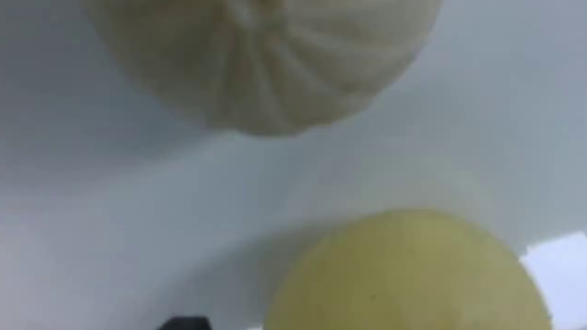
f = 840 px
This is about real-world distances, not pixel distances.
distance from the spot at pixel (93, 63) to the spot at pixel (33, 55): 0.01 m
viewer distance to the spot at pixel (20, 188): 0.15 m
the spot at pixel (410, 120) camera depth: 0.15 m
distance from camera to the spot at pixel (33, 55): 0.14 m
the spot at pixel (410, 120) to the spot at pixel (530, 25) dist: 0.03 m
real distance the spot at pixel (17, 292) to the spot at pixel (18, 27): 0.05 m
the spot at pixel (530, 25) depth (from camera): 0.14 m
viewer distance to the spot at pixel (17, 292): 0.15 m
